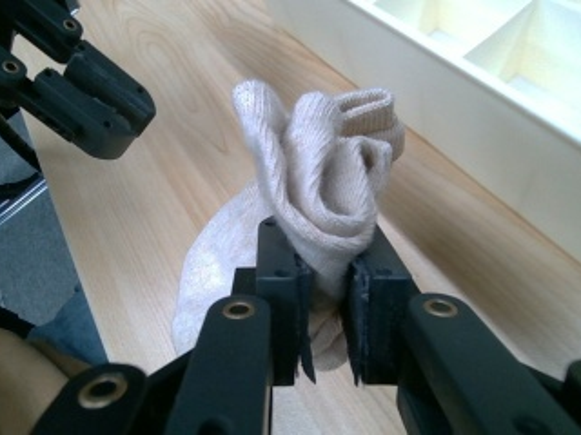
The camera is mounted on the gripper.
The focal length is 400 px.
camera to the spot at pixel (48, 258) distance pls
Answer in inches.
Approximately 45.5in.

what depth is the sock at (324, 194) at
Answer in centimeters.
The sock at (324, 194) sits about 8.4cm away.

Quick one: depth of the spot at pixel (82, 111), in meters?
0.152m or so.

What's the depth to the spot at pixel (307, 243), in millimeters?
Close to 78mm.

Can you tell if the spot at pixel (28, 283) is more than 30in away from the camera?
Yes

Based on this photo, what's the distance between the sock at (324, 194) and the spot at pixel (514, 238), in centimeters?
Estimated: 13.6cm.

